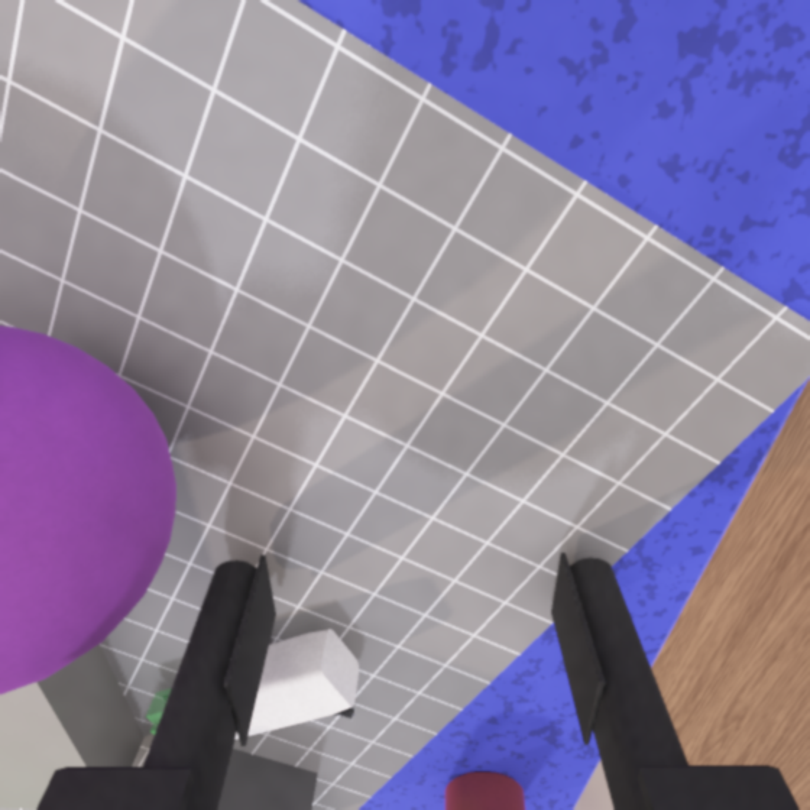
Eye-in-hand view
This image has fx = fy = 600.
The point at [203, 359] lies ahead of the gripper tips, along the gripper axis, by 0.6 centimetres.
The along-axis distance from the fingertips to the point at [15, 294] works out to 0.7 centimetres.
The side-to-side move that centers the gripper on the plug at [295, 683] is 2.7 centimetres to the left.
